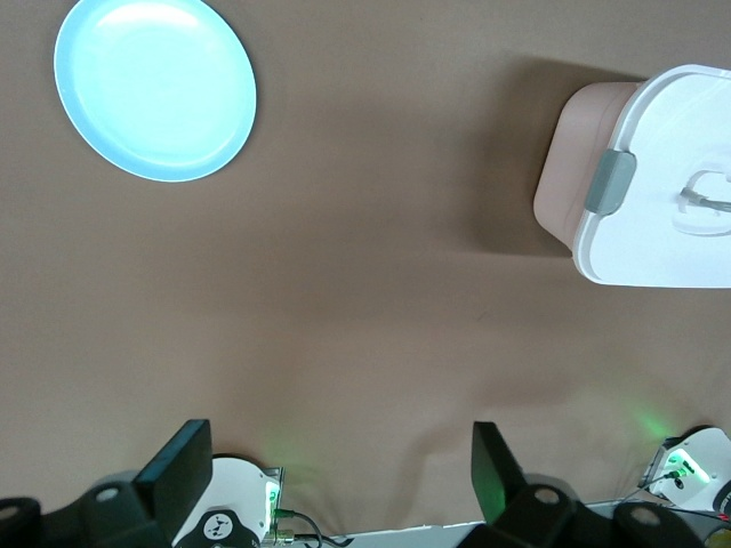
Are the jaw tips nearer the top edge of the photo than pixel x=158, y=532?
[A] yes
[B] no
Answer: A
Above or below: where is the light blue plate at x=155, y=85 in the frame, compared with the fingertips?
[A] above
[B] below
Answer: A
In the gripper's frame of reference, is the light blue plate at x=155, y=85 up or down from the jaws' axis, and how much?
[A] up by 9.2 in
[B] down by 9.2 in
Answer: A
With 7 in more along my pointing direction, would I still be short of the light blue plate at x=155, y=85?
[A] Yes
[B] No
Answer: A
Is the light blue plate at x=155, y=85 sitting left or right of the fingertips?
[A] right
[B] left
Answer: B
